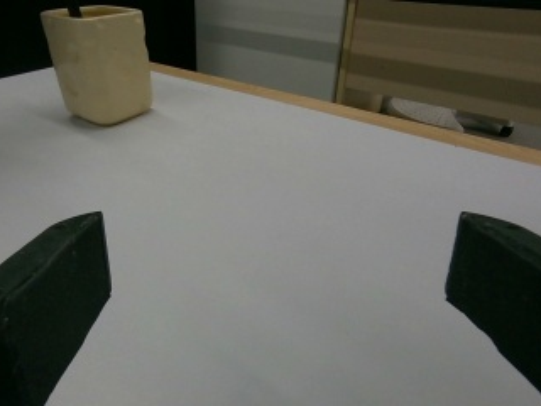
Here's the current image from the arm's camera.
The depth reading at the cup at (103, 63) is 35.5 cm.
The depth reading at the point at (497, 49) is 121.8 cm.
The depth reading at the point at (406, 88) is 143.7 cm.
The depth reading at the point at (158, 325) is 18.7 cm.
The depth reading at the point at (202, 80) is 60.2 cm.
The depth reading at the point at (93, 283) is 7.7 cm.
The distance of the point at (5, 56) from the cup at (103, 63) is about 81.2 cm.
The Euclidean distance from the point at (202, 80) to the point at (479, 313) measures 58.5 cm.
